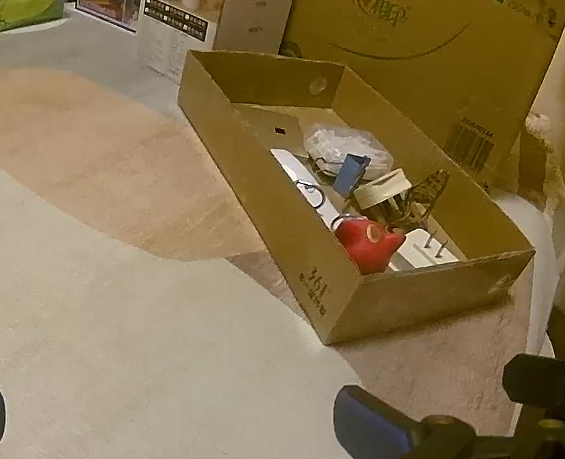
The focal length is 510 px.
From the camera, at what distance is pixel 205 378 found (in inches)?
11.34

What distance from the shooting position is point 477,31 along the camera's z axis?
512mm

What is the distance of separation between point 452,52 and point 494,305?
0.284m

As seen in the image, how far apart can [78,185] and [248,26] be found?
29.8 centimetres

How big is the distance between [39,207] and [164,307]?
131 mm

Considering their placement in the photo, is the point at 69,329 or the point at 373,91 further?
the point at 373,91

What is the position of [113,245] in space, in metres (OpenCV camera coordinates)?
(-0.120, 0.011, 0.347)

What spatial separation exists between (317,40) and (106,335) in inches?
18.73

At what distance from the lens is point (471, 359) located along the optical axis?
37.3 centimetres

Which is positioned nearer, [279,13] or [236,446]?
[236,446]

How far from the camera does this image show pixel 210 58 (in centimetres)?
52.3

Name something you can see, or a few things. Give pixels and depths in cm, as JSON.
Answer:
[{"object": "shallow cardboard tray box", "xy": [347, 305], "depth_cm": 31.5}, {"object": "red bird-shaped toy", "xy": [367, 243], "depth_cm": 33.3}]

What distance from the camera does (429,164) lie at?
0.513 meters

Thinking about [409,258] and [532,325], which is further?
[532,325]

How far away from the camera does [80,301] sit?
11.82 inches

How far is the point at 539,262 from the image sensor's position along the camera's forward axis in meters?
0.535

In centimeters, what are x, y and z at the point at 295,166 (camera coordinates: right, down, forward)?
(1.3, -5.9, 47.0)

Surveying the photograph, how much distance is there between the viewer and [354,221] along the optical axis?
34.1 cm
